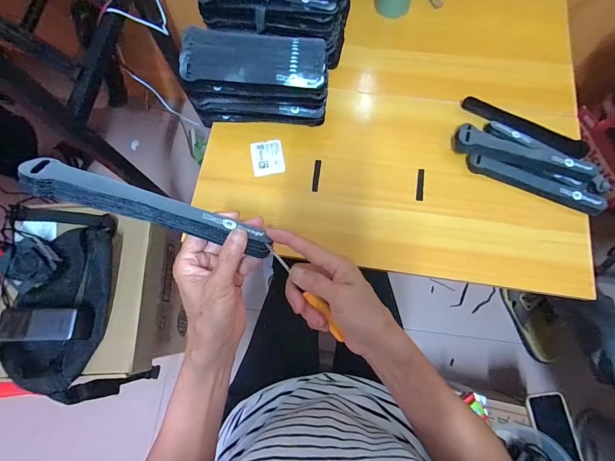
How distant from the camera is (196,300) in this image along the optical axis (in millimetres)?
274

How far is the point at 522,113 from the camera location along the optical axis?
522 millimetres

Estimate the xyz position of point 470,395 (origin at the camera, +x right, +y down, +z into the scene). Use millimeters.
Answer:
(355, 359, 675)

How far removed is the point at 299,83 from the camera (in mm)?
444

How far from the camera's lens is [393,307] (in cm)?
53.1

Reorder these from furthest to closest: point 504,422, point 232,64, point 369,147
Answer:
1. point 504,422
2. point 369,147
3. point 232,64

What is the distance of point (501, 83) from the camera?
0.536 metres

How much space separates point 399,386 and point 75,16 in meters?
0.754

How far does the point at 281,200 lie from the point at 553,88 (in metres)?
0.483

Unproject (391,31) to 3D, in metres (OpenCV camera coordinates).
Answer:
(0.159, -0.378, 0.591)

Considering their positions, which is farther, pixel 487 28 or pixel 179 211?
pixel 487 28

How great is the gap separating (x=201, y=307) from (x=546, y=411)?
81.3 centimetres

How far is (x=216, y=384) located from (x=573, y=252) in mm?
510

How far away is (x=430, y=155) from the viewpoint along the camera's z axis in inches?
19.55

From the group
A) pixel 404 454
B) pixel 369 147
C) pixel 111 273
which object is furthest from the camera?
pixel 111 273

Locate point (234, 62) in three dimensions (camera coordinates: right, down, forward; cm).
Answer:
(-10.5, -24.1, 45.3)

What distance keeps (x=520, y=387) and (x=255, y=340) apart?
2.519ft

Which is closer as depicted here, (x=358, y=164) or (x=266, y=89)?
(x=266, y=89)

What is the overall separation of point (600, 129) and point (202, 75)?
899 millimetres

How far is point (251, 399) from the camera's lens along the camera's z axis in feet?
1.471

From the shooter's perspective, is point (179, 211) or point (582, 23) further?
point (582, 23)

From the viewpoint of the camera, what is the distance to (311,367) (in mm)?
559

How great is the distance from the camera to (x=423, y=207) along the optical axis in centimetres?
47.5
